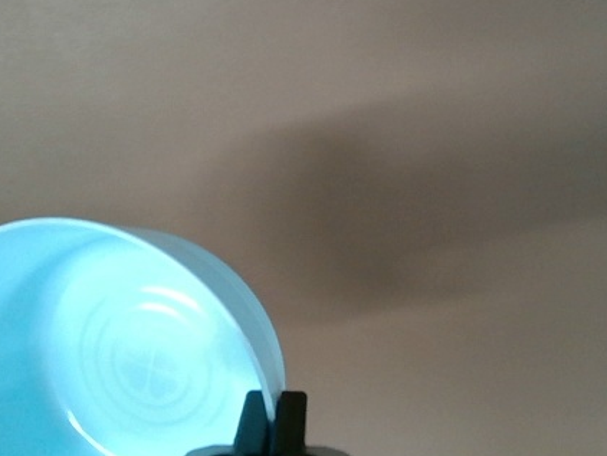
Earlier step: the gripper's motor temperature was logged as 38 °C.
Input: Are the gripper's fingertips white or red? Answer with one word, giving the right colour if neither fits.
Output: Black
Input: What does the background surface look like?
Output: It is a plain, brownish-grey surface with a soft shadow on it.
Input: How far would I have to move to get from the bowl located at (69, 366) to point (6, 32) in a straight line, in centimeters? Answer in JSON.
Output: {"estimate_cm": 19.4}
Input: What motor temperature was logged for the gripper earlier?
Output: The gripper's motor temperature was logged as 38 °C.
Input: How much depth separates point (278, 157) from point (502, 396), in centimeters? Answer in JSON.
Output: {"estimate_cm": 4.6}
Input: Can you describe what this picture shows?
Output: A black gripper is holding the rim of a light blue, round, empty container, with a blurry shadow on the plain surface behind it.
